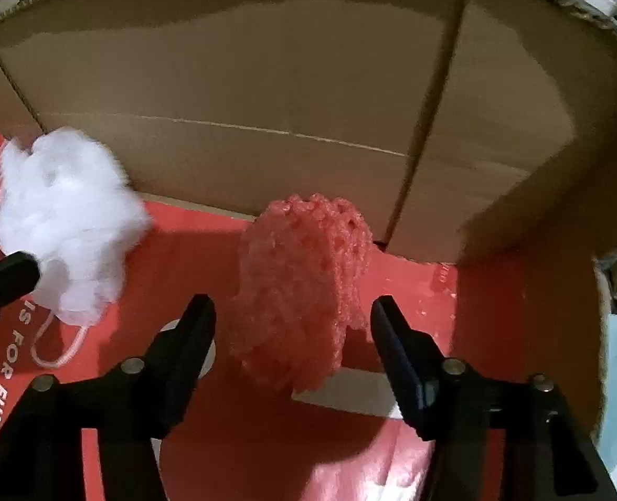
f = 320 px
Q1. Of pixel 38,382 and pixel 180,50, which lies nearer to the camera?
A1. pixel 38,382

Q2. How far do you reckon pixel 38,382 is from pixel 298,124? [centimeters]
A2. 11.6

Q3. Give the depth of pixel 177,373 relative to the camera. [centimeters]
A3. 7.9

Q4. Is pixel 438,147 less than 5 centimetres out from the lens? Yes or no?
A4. no

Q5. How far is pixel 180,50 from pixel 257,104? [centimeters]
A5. 3.2

